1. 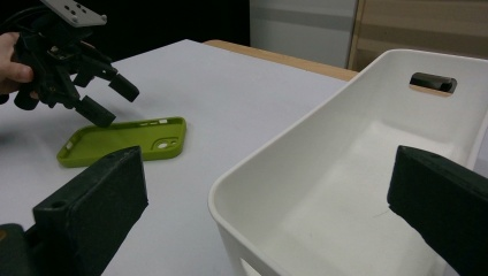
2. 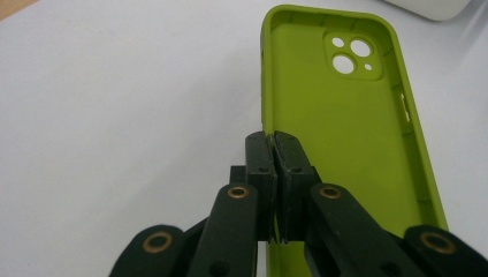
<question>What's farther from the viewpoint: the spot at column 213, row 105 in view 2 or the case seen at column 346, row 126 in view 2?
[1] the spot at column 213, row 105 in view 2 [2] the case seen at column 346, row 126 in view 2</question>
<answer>1</answer>
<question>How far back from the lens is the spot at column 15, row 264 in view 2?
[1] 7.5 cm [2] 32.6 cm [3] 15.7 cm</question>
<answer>3</answer>
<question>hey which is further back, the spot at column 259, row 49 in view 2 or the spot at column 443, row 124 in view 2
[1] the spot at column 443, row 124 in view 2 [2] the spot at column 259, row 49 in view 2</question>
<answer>2</answer>
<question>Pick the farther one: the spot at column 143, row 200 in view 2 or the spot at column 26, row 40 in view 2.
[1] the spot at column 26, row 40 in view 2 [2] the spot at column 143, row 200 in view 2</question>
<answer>1</answer>
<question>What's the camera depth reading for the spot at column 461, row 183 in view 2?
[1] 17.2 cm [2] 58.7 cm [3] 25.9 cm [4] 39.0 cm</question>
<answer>1</answer>
